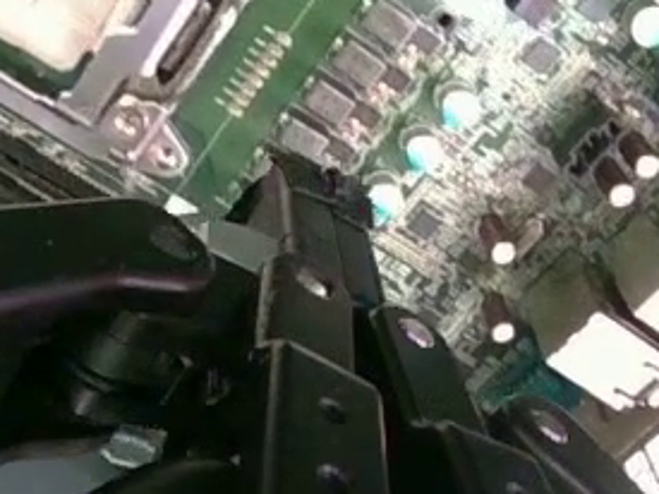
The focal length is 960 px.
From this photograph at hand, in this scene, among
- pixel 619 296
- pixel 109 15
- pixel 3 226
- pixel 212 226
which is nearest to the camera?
pixel 3 226

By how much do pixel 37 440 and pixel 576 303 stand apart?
0.145m

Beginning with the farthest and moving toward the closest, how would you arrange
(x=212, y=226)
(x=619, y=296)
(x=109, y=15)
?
1. (x=619, y=296)
2. (x=109, y=15)
3. (x=212, y=226)

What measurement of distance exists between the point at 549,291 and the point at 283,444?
0.156m

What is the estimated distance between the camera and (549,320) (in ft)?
0.722

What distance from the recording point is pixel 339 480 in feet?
0.273

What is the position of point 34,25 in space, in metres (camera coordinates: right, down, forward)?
(-0.061, -0.046, 0.194)

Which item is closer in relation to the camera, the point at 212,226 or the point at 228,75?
the point at 212,226

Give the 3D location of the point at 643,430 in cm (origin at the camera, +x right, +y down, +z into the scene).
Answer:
(6.8, 4.0, 21.4)

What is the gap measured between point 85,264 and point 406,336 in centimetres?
4.5

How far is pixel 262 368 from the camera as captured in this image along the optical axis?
0.313ft

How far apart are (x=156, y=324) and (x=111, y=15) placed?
0.358ft

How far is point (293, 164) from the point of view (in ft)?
0.503

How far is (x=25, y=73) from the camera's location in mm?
203

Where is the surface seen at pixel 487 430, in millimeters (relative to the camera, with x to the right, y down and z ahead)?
(18, 21, 112)

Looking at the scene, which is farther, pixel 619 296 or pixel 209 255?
pixel 619 296

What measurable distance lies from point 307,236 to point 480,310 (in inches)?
4.41

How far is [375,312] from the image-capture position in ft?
0.421

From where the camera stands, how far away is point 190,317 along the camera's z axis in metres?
0.109

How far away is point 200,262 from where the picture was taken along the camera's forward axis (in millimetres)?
111

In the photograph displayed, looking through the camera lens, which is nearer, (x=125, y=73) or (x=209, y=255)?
(x=209, y=255)

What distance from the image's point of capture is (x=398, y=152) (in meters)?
0.218

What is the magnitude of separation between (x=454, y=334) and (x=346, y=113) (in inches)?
2.64
